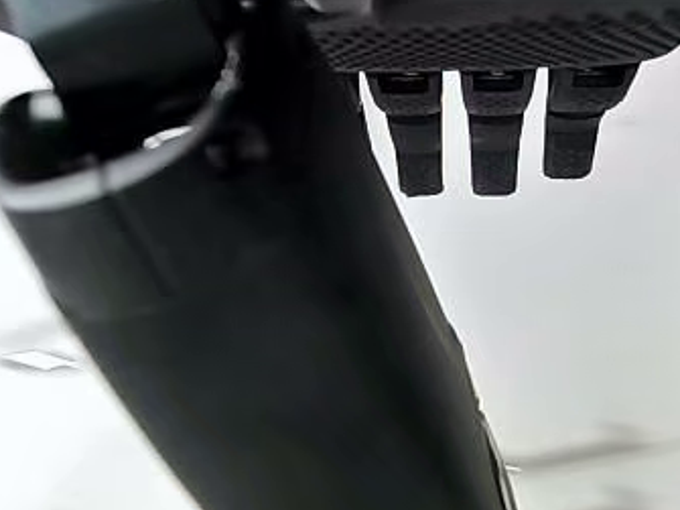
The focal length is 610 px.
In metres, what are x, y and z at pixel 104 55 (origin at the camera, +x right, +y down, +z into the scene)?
(-0.018, -0.015, 0.051)

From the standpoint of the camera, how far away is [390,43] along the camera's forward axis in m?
0.070

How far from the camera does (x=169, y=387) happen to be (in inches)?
2.20

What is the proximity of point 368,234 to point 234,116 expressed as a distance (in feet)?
0.052

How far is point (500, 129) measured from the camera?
15.5cm

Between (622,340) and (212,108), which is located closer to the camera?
(212,108)

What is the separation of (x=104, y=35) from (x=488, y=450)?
65mm

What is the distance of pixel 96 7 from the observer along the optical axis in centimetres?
4.9

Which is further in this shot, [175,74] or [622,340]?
[622,340]

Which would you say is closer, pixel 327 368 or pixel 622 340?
pixel 327 368

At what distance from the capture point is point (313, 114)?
5.2 centimetres

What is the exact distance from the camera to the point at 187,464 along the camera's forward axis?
6.1 cm

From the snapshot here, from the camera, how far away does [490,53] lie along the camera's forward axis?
0.076m

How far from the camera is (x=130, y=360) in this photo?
0.181 feet

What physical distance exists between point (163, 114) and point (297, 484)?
0.117ft

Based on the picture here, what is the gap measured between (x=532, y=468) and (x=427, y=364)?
1.544 feet

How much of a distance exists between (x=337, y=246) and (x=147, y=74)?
2.0cm

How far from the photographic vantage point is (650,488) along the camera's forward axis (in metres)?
0.486

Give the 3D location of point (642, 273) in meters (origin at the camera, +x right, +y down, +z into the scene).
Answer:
(0.248, 0.016, 0.473)

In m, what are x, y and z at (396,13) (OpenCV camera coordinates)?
(0.005, -0.022, 0.056)

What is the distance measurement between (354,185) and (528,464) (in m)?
0.483
